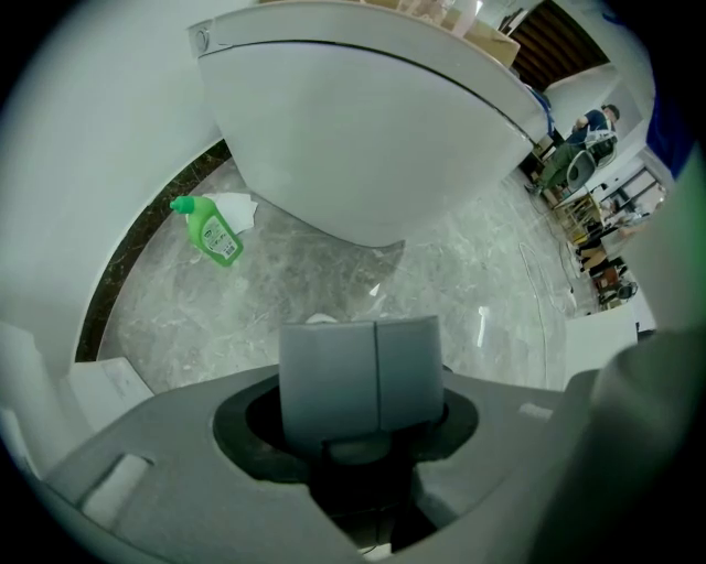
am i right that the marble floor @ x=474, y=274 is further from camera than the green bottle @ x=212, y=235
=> yes
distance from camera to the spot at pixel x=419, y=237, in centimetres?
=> about 56.5 centimetres
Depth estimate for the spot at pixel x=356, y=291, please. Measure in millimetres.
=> about 456 millimetres
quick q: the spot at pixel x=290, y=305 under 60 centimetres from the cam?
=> yes
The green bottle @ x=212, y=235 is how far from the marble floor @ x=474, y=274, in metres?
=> about 0.849 metres
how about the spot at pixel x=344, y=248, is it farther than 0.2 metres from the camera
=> yes
